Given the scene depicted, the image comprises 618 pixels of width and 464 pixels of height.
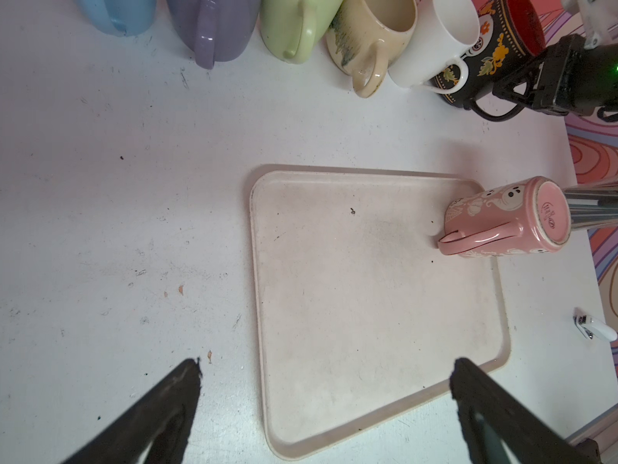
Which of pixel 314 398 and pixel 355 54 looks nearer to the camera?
pixel 314 398

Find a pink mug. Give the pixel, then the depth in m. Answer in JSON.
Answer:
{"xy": [506, 217], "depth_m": 0.293}

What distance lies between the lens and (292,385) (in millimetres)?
269

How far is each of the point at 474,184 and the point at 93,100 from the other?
491mm

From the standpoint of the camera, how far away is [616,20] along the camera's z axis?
0.804ft

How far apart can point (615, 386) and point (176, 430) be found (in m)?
0.82

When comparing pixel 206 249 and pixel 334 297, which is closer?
pixel 206 249

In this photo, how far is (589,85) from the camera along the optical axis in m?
0.25

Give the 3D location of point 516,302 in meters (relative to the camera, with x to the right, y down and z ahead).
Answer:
(0.353, 0.112, 0.417)

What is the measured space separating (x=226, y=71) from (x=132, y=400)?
30.7cm

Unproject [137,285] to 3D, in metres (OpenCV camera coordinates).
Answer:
(-0.148, 0.043, 0.237)

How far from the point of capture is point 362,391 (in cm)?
29.5

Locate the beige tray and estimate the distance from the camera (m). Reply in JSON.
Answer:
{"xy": [353, 289], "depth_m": 0.308}

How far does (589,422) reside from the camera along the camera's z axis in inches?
17.56

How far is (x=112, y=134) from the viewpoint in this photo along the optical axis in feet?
0.81

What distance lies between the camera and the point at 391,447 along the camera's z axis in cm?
30.1

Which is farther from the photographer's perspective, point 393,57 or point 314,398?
point 393,57

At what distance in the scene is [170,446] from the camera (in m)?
0.08

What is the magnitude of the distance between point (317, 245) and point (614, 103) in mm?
339
